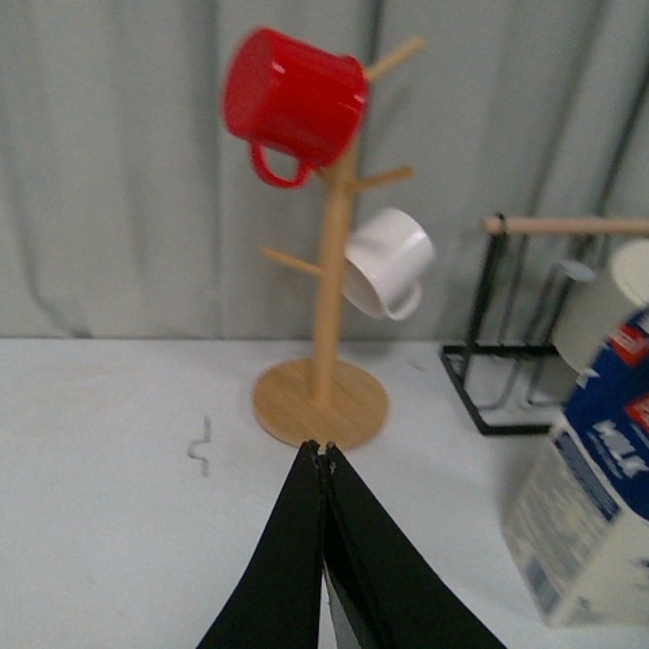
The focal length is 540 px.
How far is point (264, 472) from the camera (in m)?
0.43
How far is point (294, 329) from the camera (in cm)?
58.3
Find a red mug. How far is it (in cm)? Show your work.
Position in the image: (294, 95)
Endpoints: (265, 181), (312, 47)
Size in the image = sqrt((312 - 265)^2 + (181 - 47)^2) = 142 px
Physical size ≈ 8.1 cm
Distance = focal length * physical size / size in the image = 540 * 8.1 / 142 = 30.8 cm
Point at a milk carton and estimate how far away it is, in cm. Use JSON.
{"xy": [598, 526], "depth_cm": 28.6}
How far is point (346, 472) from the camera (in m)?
0.09
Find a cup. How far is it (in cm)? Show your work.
Position in the image: (390, 250)
Endpoints: (369, 315), (403, 212)
Size in the image = sqrt((403 - 369)^2 + (315 - 212)^2) = 108 px
Physical size ≈ 9.0 cm
Distance = focal length * physical size / size in the image = 540 * 9.0 / 108 = 45.0 cm
